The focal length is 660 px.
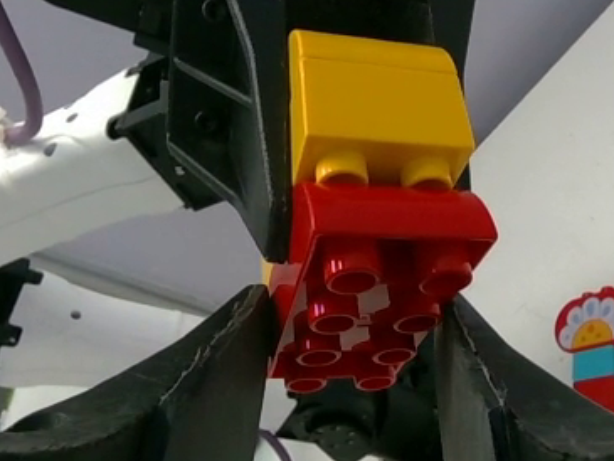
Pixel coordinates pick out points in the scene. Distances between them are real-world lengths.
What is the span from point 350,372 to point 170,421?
0.224ft

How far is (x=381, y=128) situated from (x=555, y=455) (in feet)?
0.285

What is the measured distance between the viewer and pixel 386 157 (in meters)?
0.114

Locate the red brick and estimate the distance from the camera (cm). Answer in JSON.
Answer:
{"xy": [389, 273], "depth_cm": 11.4}

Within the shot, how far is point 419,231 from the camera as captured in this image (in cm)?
10.6

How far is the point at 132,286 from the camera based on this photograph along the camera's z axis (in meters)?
0.839

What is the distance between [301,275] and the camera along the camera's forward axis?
11.6 centimetres

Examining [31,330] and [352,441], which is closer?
[31,330]

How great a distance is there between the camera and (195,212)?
0.780 meters

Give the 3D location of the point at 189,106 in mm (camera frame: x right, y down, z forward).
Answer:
(-31, -33, 182)

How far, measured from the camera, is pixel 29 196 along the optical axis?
1.122 feet

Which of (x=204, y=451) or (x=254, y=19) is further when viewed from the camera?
(x=254, y=19)

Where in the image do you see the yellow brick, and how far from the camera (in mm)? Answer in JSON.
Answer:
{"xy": [382, 108], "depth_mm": 117}

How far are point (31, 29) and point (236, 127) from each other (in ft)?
1.728

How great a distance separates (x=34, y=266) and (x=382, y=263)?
75.7cm

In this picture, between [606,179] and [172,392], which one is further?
[606,179]

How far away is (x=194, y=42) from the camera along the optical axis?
0.573 ft

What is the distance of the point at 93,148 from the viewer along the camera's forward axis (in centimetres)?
31.8

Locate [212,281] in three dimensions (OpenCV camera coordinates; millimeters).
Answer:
(-117, 64, 851)
